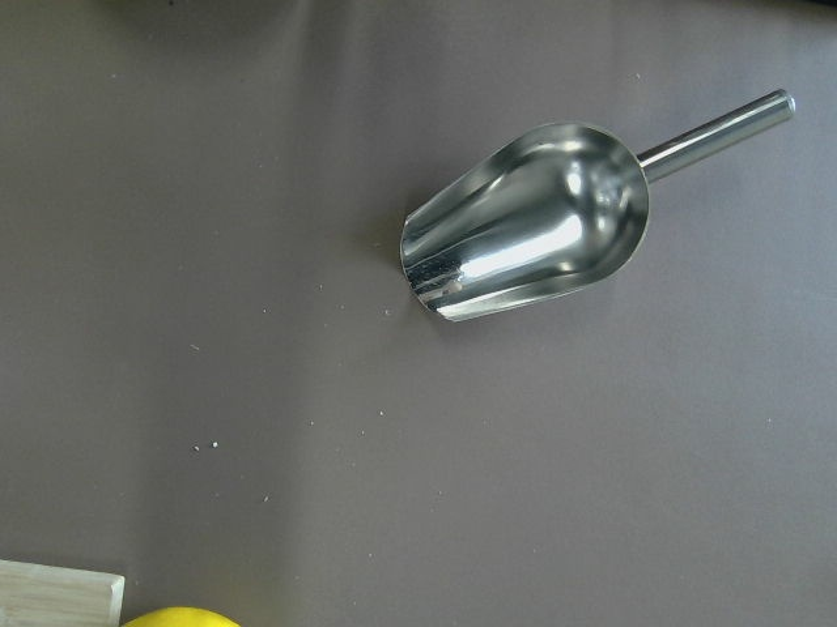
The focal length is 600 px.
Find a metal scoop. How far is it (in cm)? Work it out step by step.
Pixel: (547, 216)
Endpoints: (556, 125), (637, 246)
Apparent span = √((637 - 556)² + (246 - 125)²) = 146 px
Actual span ≈ 8.5 cm
Distance = focal length · actual span / apparent span = 600 · 8.5 / 146 = 34.9 cm
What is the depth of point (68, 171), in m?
0.369
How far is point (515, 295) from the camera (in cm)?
36.8
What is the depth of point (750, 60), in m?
0.401
